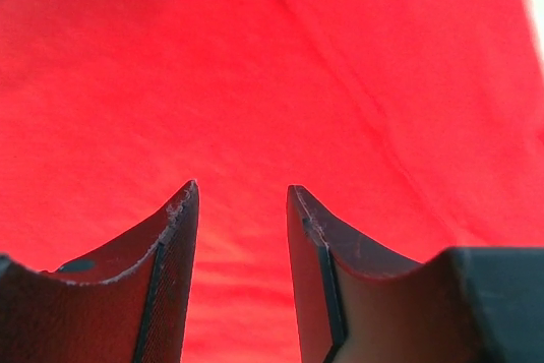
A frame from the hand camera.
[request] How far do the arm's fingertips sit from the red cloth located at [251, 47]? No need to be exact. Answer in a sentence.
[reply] The red cloth is located 8 cm from the end effector's fingertips.
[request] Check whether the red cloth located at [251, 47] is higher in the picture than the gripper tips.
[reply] Yes.
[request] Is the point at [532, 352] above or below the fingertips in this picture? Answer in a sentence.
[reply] The point at [532, 352] appears below the fingertips in the picture.
